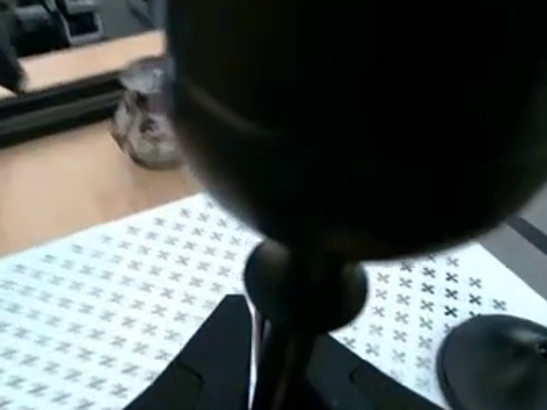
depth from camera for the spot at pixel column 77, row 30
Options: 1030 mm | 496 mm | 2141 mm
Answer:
2141 mm
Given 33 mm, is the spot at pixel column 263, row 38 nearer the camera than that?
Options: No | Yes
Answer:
No
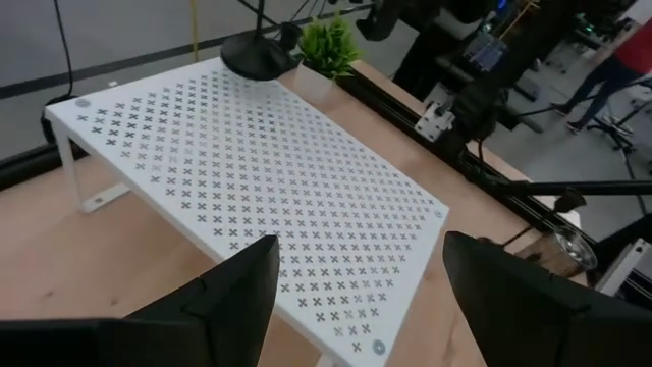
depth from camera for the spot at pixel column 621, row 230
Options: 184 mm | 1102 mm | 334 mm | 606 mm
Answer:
606 mm
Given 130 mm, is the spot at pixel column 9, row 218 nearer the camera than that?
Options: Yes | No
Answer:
No
